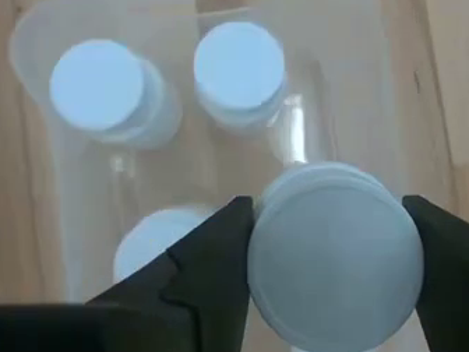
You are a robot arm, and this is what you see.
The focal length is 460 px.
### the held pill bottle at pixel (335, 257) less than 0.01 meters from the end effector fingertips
No.

